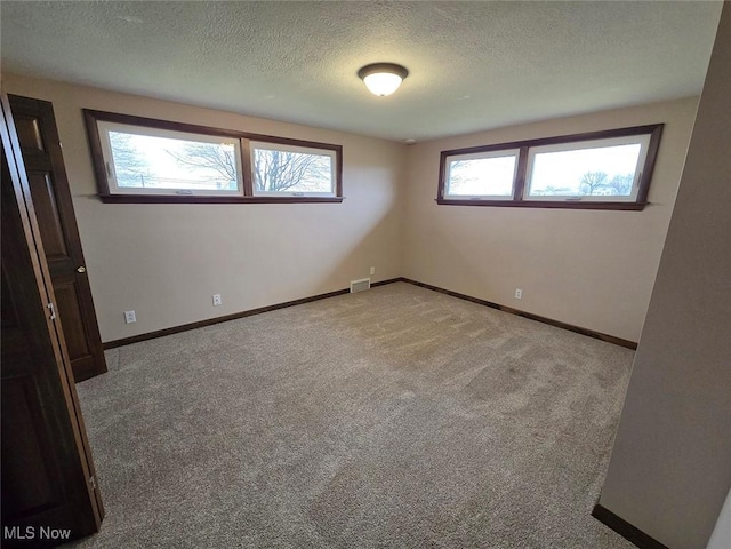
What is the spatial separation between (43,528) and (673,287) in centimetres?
260

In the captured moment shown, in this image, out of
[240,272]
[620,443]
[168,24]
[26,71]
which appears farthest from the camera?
[240,272]

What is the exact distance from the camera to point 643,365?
119cm

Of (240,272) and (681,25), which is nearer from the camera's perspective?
(681,25)

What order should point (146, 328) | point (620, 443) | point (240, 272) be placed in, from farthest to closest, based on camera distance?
point (240, 272)
point (146, 328)
point (620, 443)

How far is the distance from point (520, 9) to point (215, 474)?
9.13 ft

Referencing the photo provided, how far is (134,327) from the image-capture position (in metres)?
2.95

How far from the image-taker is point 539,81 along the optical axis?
222 cm

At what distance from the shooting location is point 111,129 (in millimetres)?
2600

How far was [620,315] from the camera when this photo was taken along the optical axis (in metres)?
3.04

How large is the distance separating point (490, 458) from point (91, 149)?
381 cm

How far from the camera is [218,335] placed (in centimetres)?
316

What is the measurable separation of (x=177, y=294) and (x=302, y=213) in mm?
1730

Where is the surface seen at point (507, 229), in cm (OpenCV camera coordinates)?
(183, -58, 381)

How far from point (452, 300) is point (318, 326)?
6.88 feet

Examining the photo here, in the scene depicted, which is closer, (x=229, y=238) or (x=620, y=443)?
(x=620, y=443)

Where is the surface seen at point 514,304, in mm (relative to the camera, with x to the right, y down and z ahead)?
(1956, 397, 3879)

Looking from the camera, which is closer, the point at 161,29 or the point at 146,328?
the point at 161,29

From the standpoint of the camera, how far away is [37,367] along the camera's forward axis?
1.07m

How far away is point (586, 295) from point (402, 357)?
86.9 inches

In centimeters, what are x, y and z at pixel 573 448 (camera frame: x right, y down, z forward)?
(124, 104, 176)

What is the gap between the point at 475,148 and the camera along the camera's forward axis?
3965mm

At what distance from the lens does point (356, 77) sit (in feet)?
7.16
